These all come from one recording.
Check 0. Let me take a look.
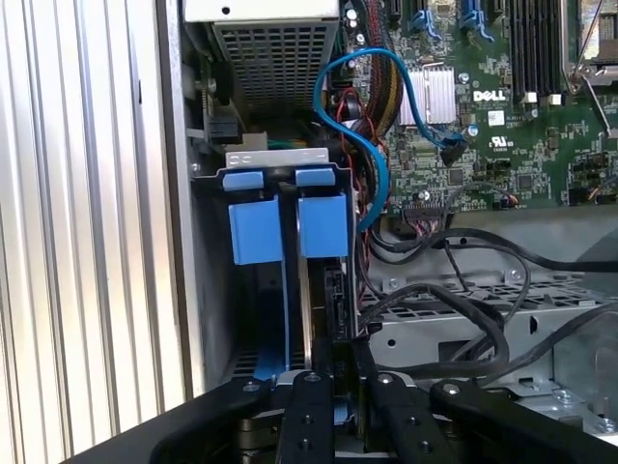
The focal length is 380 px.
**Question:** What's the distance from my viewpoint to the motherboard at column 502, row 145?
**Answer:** about 0.309 metres

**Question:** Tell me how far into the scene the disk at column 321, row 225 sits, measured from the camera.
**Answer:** about 0.166 metres

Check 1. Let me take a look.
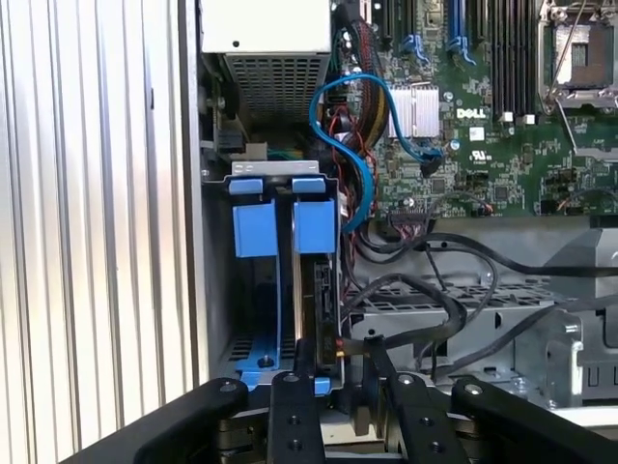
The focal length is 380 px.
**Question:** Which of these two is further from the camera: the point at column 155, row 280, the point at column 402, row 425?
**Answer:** the point at column 155, row 280

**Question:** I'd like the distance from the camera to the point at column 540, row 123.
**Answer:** about 0.342 metres

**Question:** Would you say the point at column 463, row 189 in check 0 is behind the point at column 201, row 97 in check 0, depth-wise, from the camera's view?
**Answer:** yep

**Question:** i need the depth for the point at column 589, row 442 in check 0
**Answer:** about 0.077 metres

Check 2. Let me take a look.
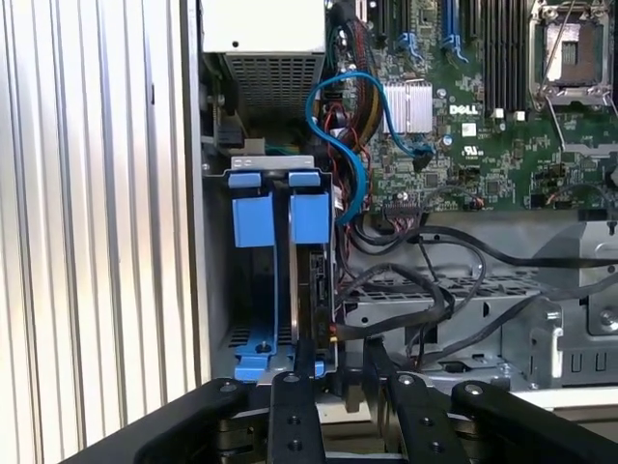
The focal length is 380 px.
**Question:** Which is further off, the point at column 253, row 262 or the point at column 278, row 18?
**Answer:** the point at column 253, row 262

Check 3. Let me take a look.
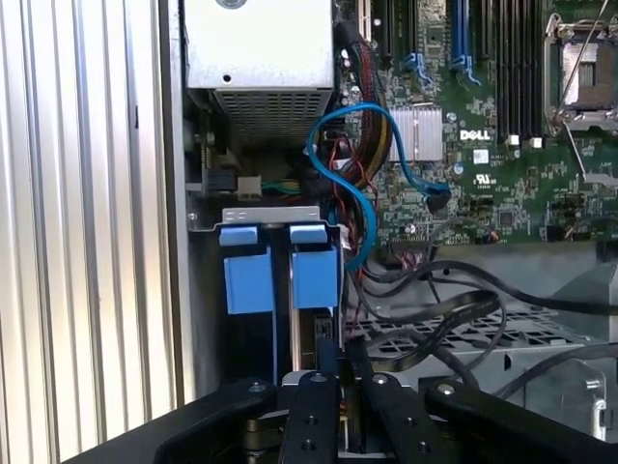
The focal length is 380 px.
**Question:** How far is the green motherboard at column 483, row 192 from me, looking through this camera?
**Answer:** about 0.324 metres

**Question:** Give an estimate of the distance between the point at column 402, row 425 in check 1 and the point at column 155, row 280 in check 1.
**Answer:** about 0.290 metres

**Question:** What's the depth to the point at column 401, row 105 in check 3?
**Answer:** about 0.311 metres

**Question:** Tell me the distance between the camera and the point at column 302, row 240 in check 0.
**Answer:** about 0.167 metres

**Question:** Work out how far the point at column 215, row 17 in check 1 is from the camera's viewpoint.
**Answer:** about 0.179 metres

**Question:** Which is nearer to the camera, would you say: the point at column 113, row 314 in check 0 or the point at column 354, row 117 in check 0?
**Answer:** the point at column 354, row 117 in check 0

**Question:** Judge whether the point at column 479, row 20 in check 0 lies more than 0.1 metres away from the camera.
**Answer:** yep

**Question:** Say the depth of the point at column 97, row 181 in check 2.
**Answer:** about 0.338 metres

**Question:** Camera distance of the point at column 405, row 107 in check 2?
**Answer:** about 0.336 metres

